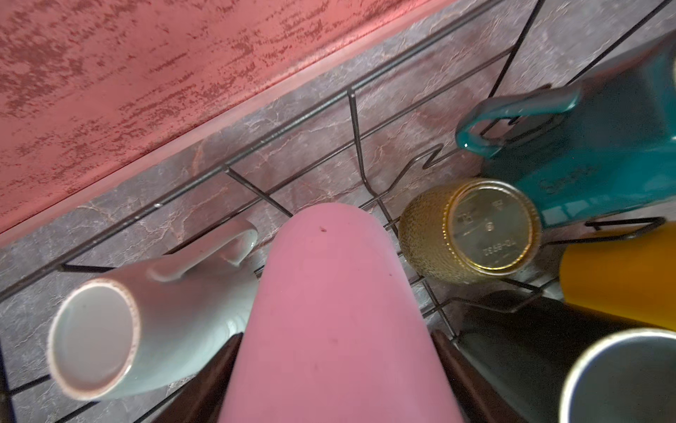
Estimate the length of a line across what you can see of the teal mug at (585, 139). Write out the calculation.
Real span: about 7.1 cm
Edge pixels: (566, 86), (612, 213)
Span in the image = sqrt((612 - 566)^2 + (213 - 86)^2) = 135 px
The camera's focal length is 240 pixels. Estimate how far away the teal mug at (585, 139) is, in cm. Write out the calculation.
Distance from the camera = focal length * real span / span in the image = 240 * 7.1 / 135 = 12.6 cm
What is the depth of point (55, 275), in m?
0.26
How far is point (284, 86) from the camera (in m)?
0.27
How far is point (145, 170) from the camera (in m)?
0.27
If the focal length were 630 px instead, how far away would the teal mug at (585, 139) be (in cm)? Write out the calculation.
Distance from the camera = focal length * real span / span in the image = 630 * 7.1 / 135 = 33.1 cm
